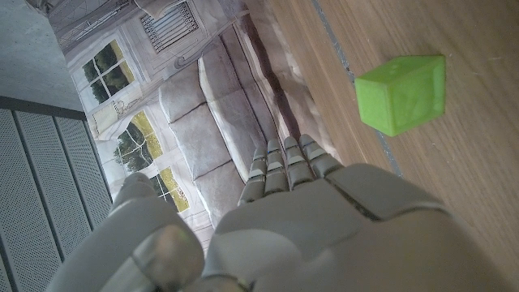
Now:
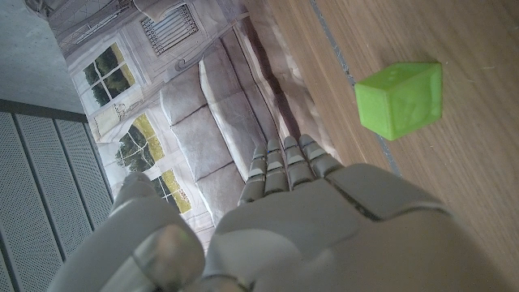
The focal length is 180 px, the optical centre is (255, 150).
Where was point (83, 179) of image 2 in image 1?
[83, 177]
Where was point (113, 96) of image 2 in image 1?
[111, 94]
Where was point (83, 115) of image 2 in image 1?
[82, 113]
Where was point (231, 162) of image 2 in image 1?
[230, 161]
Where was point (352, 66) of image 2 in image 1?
[352, 62]
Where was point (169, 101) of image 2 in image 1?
[167, 99]
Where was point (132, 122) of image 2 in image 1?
[130, 119]
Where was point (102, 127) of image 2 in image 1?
[100, 124]
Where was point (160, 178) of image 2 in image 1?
[158, 177]
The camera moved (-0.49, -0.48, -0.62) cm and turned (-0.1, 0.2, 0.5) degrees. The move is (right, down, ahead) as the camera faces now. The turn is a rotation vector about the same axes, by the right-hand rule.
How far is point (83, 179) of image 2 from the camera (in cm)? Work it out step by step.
Match in image 1: (83, 177)
Lens distortion: small
With the camera's turn undone = (83, 177) rotated by (0.1, -0.2, -0.5) degrees = (82, 178)
Parallax in x = 82 − 83 = -1 px, too small to triangulate
Depth by eye ≈ 128.5 cm
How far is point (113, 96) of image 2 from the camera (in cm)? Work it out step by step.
Match in image 1: (111, 94)
Lens distortion: small
With the camera's turn undone = (111, 94) rotated by (0.1, -0.2, -0.5) degrees = (109, 95)
Parallax in x = 109 − 113 = -4 px, too small to triangulate
Depth by eye ≈ 71.6 cm
